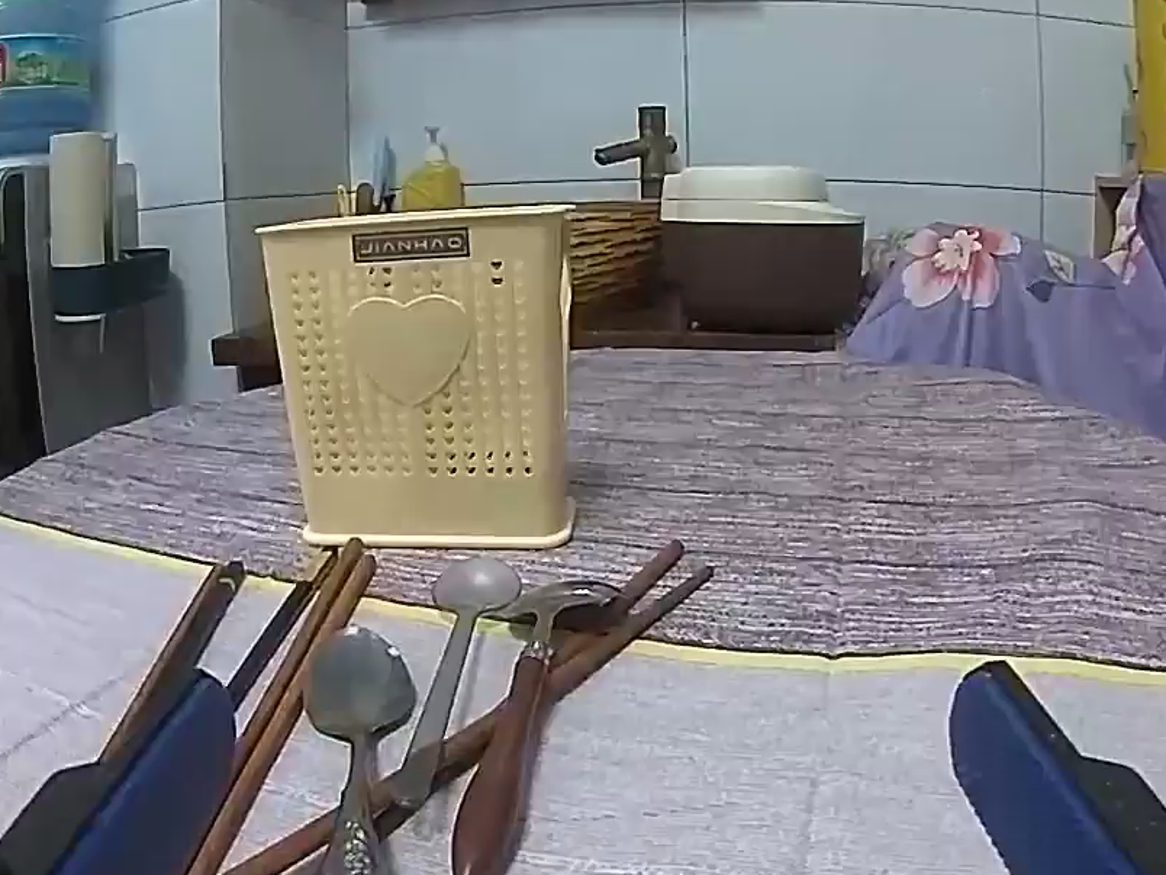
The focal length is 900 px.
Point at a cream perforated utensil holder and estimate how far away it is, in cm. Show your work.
Position in the image: (422, 335)
Edges: (285, 382), (565, 375)
Size in pixels = √((565 - 285)² + (382 - 375)²) = 280 px
Real size ≈ 13.2 cm
Distance = focal length × real size / size in pixels = 900 × 13.2 / 280 = 42.4 cm
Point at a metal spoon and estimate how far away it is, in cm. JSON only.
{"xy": [357, 682], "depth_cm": 28.1}
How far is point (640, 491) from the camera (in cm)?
48.6
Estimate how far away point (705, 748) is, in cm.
25.6
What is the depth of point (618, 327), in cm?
104.6
